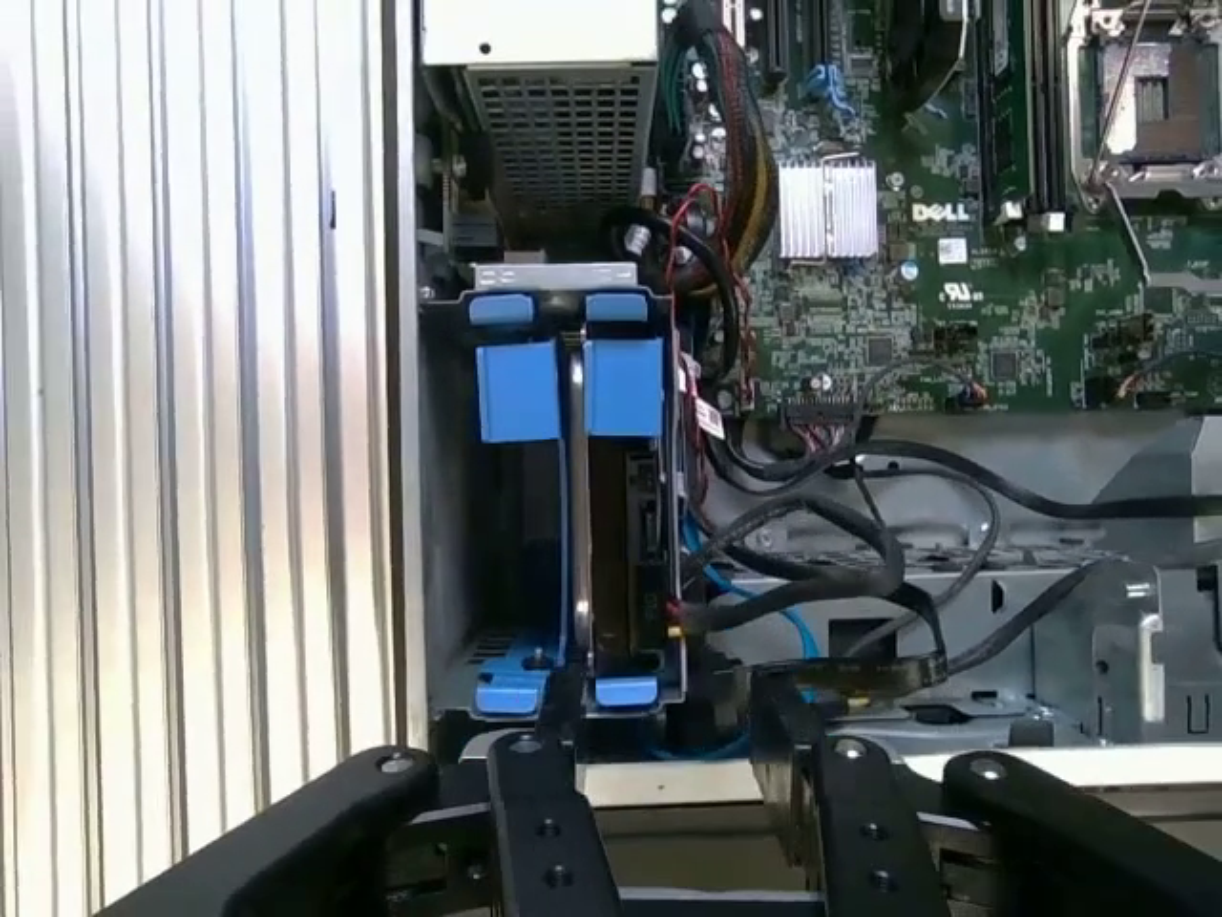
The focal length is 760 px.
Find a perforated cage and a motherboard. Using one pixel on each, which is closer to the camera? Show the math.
Perforated cage: at (566, 132), depth: about 23.7 cm
Motherboard: at (1028, 142), depth: about 32.6 cm
Comparison: 23.7 < 32.6
Answer: perforated cage
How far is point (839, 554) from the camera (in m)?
0.345
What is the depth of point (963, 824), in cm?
10.1
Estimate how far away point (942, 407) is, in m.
0.349
